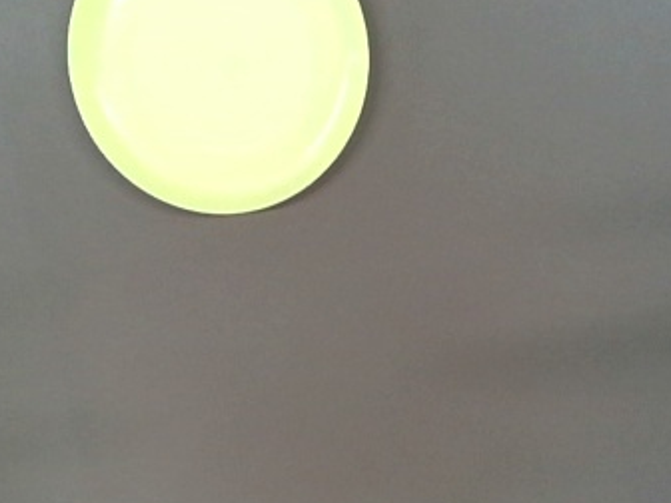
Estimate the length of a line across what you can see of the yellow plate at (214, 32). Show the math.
True size: about 18.4 cm
Edges: (68, 54), (368, 54)
Size in the image = 368 - 68 = 300 px
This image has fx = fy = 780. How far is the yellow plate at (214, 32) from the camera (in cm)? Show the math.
Depth = focal length * true size / size in the image = 780 * 18.4 / 300 = 47.8 cm
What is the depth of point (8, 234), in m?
0.523
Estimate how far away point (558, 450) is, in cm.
56.9
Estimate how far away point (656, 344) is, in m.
0.542
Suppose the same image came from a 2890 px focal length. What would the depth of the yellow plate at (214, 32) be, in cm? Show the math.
Depth = focal length * true size / size in the image = 2890 * 18.4 / 300 = 177.3 cm
